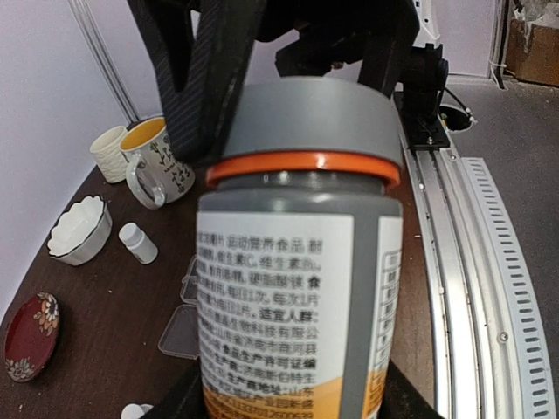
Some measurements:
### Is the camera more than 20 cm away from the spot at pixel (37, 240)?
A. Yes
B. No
A

